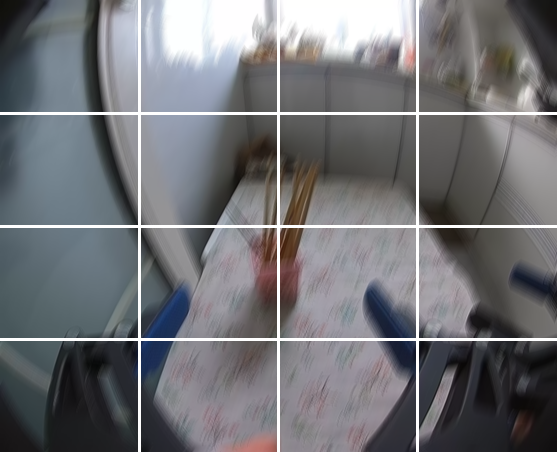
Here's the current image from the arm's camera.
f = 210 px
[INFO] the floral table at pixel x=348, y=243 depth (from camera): 48.7 centimeters
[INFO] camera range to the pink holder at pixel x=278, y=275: 32.7 centimeters
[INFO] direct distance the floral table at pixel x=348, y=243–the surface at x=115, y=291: 47.0 centimeters
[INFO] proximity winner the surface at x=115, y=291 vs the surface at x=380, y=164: The surface at x=115, y=291
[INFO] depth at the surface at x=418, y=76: 67.4 centimeters
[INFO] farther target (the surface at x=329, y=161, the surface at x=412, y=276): The surface at x=329, y=161
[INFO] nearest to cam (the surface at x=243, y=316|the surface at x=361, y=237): The surface at x=243, y=316
